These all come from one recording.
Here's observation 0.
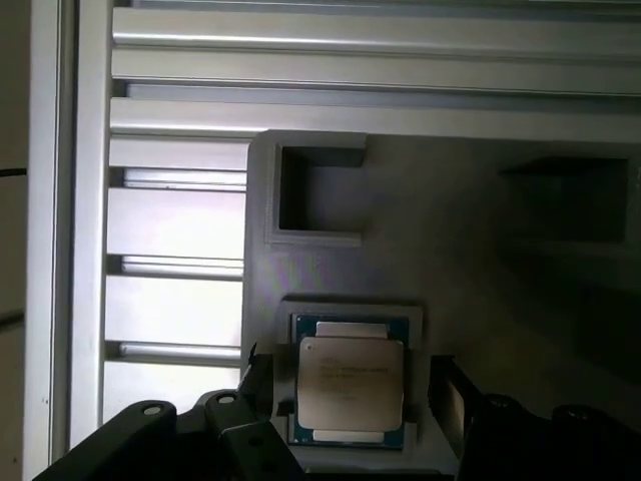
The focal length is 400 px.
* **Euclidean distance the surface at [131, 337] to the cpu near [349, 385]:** 10.1 cm
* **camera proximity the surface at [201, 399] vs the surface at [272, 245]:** the surface at [201, 399]
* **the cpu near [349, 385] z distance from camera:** 16.2 cm
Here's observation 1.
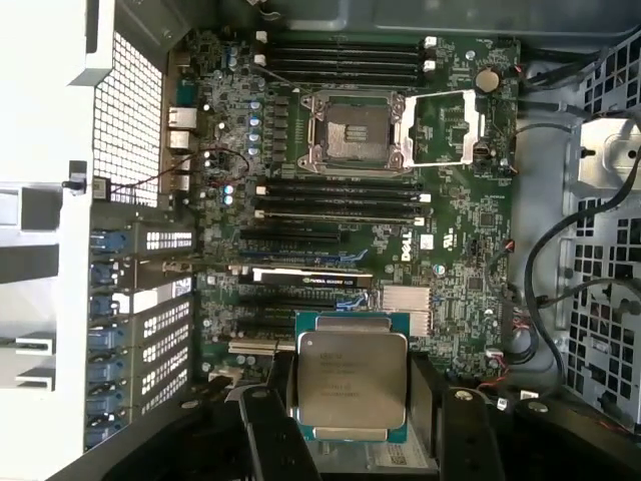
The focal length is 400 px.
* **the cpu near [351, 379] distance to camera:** 15.7 cm
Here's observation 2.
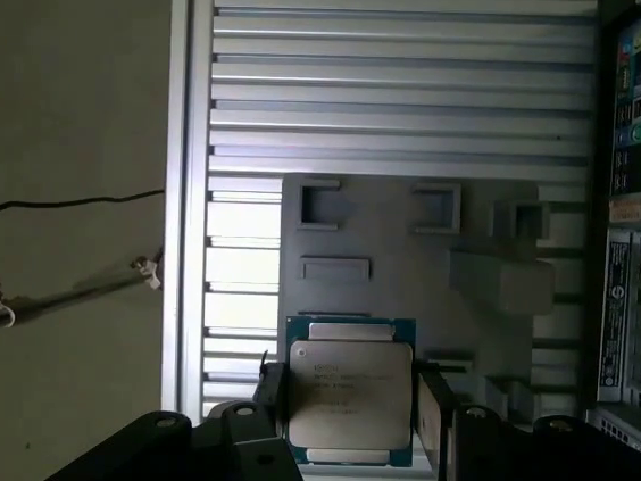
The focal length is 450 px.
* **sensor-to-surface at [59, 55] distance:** 122.1 cm
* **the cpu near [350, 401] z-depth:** 15.5 cm
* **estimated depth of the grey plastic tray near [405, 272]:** 38.2 cm
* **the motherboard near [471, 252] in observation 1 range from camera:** 35.9 cm
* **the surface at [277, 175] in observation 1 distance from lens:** 36.1 cm
